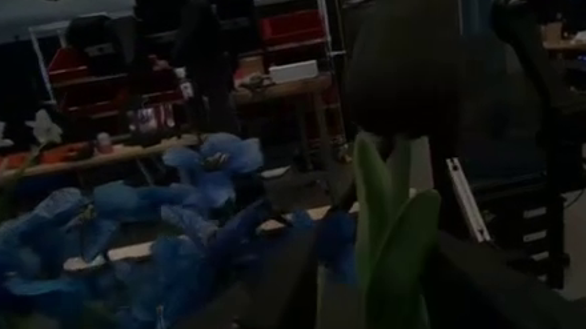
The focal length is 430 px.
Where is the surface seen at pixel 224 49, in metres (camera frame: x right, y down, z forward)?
(-0.072, -0.122, 0.473)

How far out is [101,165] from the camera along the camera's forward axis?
2769 mm

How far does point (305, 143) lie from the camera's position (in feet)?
10.77

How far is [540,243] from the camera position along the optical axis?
75.1 centimetres

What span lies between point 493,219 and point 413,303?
71.9 cm

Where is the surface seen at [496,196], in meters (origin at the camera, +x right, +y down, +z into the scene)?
(0.362, 0.057, 0.734)

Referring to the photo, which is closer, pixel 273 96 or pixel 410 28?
pixel 410 28

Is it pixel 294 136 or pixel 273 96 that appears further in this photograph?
pixel 294 136

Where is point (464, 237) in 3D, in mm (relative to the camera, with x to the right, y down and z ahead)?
(279, 120, 676)

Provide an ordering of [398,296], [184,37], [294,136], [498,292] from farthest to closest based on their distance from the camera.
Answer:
[294,136]
[184,37]
[398,296]
[498,292]

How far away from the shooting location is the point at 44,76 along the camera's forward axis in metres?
3.99

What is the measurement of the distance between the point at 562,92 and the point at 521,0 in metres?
0.18

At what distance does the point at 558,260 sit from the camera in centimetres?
75.9

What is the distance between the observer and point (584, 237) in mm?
2216

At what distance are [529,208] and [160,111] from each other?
9.444ft

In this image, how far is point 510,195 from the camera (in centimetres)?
73.2

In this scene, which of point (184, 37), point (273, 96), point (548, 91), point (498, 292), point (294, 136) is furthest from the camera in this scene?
point (294, 136)

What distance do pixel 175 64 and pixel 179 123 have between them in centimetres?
288.1

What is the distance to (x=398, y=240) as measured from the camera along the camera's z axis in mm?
98

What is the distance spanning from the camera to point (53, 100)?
4.01 meters

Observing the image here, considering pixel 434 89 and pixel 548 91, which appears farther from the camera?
pixel 548 91

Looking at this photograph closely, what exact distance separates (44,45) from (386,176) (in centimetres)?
462.1

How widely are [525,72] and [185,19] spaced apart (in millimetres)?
639
